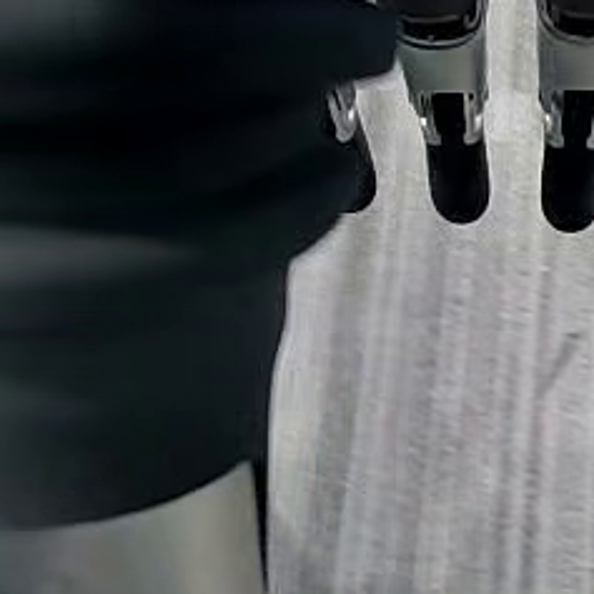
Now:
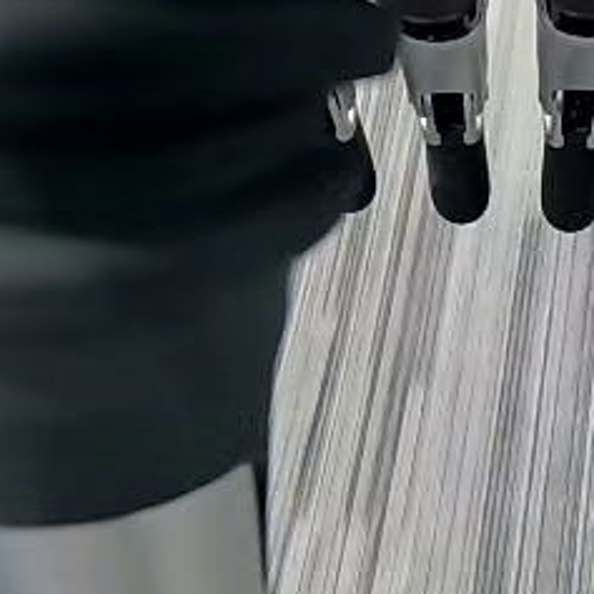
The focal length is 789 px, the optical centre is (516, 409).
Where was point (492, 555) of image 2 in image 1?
[347, 379]
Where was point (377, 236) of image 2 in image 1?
hidden
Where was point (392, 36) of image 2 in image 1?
on the gripper
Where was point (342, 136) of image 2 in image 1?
on the gripper
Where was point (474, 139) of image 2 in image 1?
on the gripper
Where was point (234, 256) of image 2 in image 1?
on the gripper
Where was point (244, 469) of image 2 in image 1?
on the gripper
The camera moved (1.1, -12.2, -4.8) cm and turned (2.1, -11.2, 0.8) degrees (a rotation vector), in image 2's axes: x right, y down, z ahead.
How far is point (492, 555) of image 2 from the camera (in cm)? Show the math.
Same point in image 1: (347, 379)
Lens distortion: small
Corrected for the turn = (347, 379) rotated by (-2.1, 11.2, -0.8) degrees = (504, 410)
Disparity in y = 410 - 555 = -145 px
Pixels from centre = 410 - 409 = 1 px
Depth = (focal length · move down - pixels from centre · move ahead) / disparity = (789 · (-12.2) - 1 · (-4.8)) / (-145) = (-9625.8 - (-4.8)) / (-145) = -9621 / (-145) = 66.4 cm
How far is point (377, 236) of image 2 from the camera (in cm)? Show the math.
Same point in image 1: hidden, so can't triangulate
Depth by eye ≈ 83.7 cm
